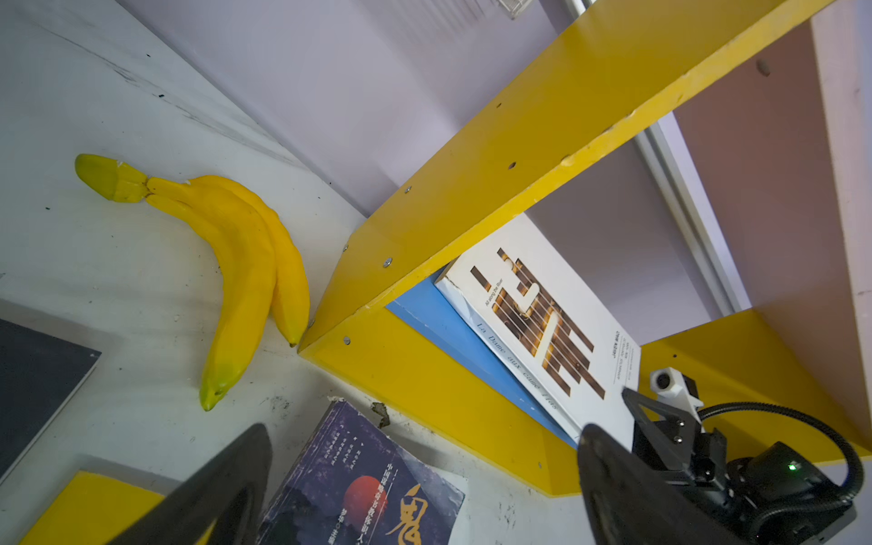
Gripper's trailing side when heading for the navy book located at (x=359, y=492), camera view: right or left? Right.
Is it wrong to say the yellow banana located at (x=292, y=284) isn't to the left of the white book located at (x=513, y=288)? Yes.
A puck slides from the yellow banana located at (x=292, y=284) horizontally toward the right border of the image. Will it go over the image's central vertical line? Yes.
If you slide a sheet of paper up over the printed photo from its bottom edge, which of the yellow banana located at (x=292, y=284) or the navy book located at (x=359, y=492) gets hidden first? The navy book.
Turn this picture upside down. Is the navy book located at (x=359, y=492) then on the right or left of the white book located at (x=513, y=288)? Right.
